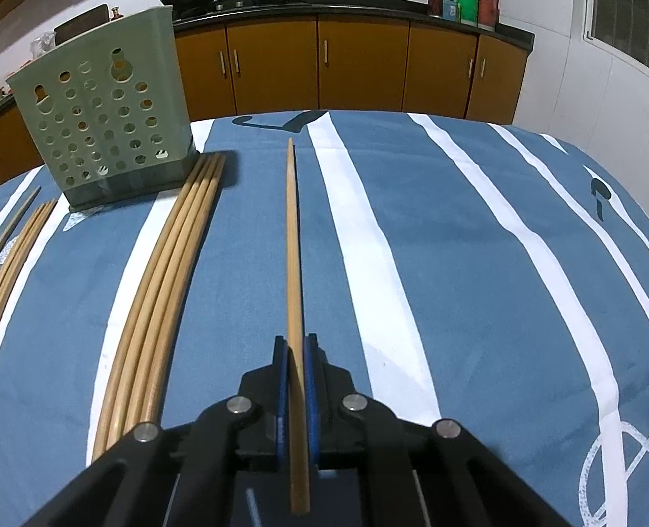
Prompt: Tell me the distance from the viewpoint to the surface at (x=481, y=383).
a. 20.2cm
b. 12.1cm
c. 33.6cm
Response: b

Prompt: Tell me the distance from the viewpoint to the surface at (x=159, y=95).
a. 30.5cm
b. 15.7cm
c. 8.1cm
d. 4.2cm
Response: b

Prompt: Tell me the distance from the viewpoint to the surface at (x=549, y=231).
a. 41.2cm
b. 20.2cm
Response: b

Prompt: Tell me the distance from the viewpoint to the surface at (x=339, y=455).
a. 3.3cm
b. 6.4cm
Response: b

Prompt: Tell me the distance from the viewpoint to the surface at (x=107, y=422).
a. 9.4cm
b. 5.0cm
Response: a

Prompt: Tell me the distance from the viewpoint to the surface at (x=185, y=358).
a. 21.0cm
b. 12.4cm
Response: b

